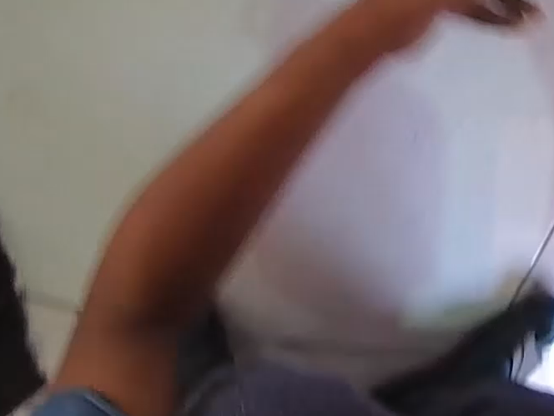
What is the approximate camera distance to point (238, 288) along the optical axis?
0.518m

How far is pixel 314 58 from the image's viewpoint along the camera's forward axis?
0.279 meters

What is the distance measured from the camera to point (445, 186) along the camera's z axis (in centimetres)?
45.3

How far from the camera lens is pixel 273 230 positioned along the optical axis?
48.6 centimetres

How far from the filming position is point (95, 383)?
0.259 metres

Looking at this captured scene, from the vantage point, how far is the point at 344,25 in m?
0.270

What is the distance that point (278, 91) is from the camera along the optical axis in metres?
0.290

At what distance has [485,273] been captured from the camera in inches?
20.35

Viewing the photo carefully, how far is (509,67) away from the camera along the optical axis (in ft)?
1.239
